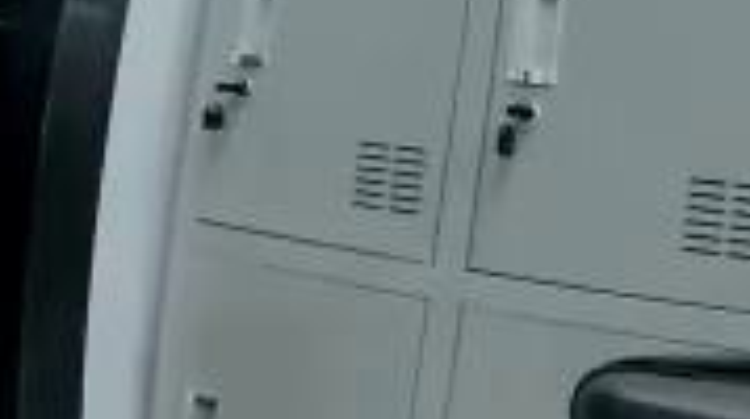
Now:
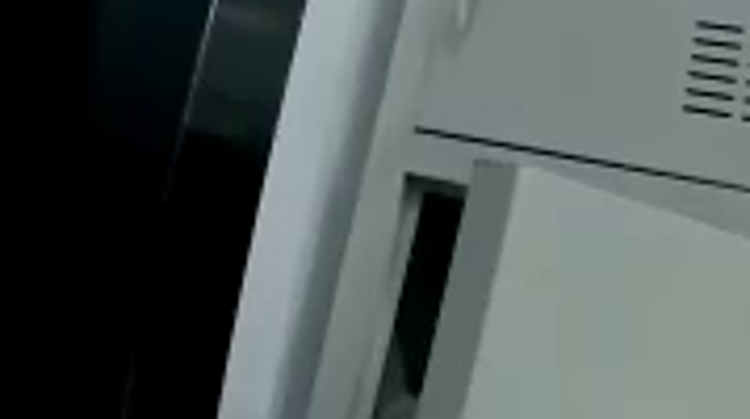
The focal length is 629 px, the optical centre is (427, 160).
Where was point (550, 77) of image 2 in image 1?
[273, 183]
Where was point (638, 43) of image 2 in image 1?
[324, 158]
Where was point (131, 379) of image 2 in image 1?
[20, 397]
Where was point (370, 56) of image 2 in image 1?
[166, 170]
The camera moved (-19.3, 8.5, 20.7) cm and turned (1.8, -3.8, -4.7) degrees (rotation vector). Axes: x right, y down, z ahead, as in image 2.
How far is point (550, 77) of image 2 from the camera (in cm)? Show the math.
In image 1: (273, 183)
Lens distortion: small
Corrected for the turn = (273, 183) rotated by (-1.8, 3.8, 4.7) degrees = (314, 191)
Disparity in x = 314 - 550 = -236 px
Pixels from centre = 314 - 427 = -113 px
Depth = (focal length · move right - pixels from centre · move ahead) / disparity = (629 · (-19.3) - (-113) · 20.7) / (-236) = (-12139.7 - (-2339.1)) / (-236) = -9800.6 / (-236) = 41.5 cm
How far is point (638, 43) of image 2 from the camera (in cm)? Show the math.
In image 1: (324, 158)
Lens distortion: too large to triangulate
Depth by eye ≈ 38.9 cm
